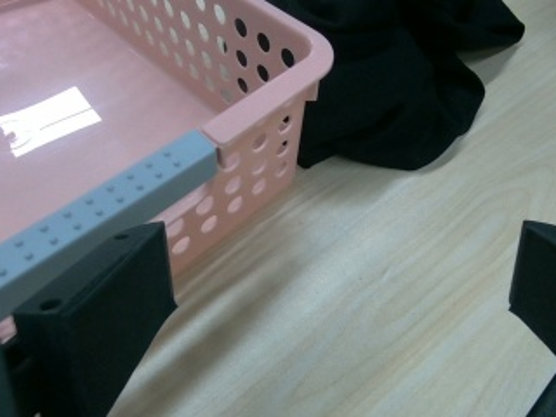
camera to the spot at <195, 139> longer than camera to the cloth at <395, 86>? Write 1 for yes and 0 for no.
0
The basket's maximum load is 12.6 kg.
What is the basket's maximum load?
The basket's maximum load is 12.6 kg.
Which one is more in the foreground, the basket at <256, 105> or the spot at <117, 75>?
the basket at <256, 105>
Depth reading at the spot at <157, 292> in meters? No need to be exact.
approx. 0.09 metres
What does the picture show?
A pink plastic basket with a grey-blue handle sits on a light wooden surface beside a crumpled black cloth, with dark gripper fingers at the left and right edges.
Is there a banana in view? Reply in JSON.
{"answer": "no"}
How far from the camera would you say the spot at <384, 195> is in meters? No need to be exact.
approx. 0.21 metres
